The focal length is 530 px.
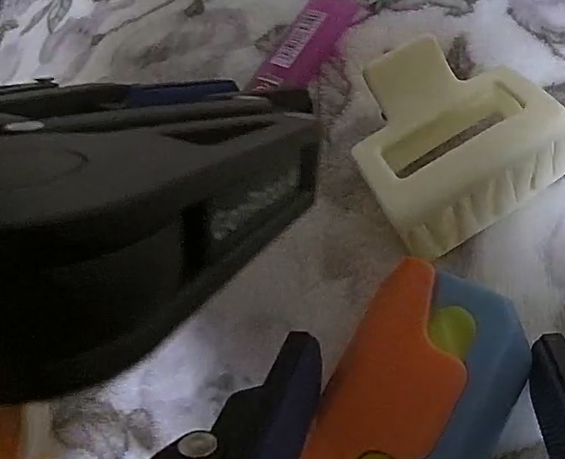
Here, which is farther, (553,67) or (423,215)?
(553,67)

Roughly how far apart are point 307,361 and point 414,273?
0.032 metres

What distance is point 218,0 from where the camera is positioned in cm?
22.4

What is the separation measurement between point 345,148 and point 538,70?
0.223 ft

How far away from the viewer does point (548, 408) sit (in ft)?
0.301

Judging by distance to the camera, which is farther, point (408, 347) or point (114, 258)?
point (408, 347)

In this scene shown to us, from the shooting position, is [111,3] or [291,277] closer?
[291,277]

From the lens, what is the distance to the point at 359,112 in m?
0.168

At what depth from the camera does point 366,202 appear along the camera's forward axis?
0.506ft

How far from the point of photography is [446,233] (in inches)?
5.01

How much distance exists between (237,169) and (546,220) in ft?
0.325

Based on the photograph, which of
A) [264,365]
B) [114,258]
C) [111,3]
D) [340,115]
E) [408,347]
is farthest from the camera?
[111,3]

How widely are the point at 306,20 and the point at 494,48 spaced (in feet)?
0.226

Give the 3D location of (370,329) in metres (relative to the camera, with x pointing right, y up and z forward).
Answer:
(0.020, -0.023, 0.117)

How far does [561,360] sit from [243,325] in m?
0.091

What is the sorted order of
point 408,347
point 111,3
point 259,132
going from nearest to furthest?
point 259,132 < point 408,347 < point 111,3

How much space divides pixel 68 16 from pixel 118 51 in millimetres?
76

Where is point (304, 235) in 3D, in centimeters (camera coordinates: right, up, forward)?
(0.7, -0.2, 15.8)

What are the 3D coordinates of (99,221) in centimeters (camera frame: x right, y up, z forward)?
(-1.8, 0.1, 4.9)

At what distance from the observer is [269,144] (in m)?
0.077

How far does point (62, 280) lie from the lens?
0.048 m

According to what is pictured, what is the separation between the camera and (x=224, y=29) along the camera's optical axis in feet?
0.699

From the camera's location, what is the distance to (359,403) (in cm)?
11.1
